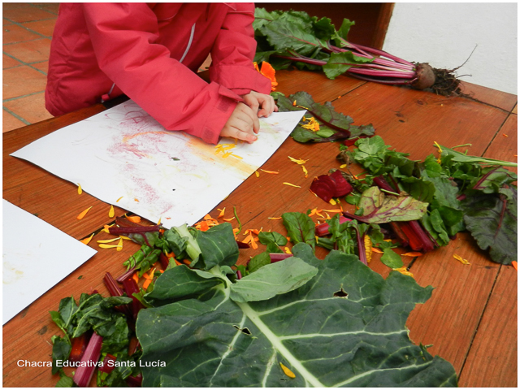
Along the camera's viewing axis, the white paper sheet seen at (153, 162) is 53.8 centimeters out.
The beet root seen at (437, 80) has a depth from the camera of 80.0 centimeters.
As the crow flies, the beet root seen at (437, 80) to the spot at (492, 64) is 38.5 centimeters.
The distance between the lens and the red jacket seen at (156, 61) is 56.4 centimeters.
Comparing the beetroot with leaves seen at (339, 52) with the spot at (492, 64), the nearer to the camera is the beetroot with leaves seen at (339, 52).
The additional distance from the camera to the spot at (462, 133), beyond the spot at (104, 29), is 14.5 centimeters.
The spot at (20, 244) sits 43.3 centimeters from the camera.
